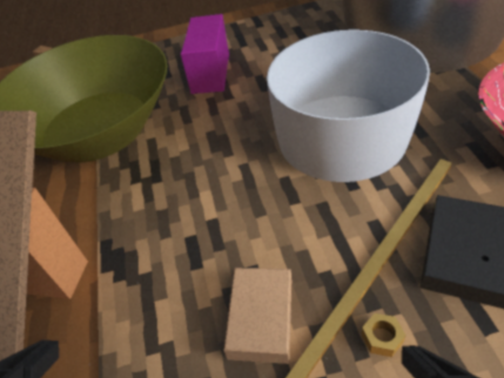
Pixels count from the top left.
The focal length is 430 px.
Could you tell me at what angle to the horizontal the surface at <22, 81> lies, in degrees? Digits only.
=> 58
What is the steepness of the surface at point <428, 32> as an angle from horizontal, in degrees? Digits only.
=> 84
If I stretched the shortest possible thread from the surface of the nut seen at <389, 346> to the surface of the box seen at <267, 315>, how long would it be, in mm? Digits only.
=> 40
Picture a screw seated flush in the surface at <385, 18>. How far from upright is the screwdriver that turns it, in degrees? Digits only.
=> 84
